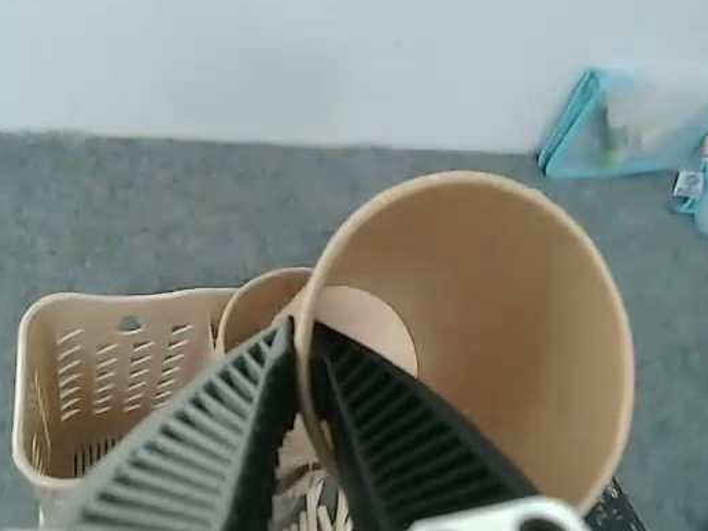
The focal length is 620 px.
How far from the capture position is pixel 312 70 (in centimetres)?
50.1

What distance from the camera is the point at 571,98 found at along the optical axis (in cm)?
60.5

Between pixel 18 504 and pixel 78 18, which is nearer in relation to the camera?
pixel 18 504

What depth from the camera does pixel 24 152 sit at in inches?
19.33

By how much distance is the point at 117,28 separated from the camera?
435 millimetres

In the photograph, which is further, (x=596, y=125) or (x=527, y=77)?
(x=596, y=125)

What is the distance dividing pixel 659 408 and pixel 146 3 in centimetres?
53.0

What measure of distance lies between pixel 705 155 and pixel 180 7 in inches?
24.56

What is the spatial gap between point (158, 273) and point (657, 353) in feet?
1.520

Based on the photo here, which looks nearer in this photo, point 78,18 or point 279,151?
point 78,18

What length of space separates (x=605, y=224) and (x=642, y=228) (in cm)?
5.7

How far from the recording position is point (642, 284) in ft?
2.137

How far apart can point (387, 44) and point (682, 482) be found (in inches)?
17.02

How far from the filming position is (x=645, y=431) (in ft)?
1.731

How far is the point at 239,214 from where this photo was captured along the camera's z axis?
526mm

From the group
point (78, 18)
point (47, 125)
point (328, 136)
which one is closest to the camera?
point (78, 18)

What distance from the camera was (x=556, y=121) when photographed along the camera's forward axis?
24.71 inches

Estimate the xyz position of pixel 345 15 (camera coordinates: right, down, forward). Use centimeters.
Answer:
(-0.7, -18.9, 46.7)

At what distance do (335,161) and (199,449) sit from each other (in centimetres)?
53.2

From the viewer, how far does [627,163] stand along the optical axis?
717mm

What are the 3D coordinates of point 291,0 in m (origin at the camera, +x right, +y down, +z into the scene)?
(-0.045, -0.192, 0.448)

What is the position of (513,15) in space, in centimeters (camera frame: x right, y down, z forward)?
(13.1, -20.5, 50.5)

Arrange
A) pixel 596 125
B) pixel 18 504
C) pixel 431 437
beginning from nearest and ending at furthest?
pixel 431 437, pixel 18 504, pixel 596 125
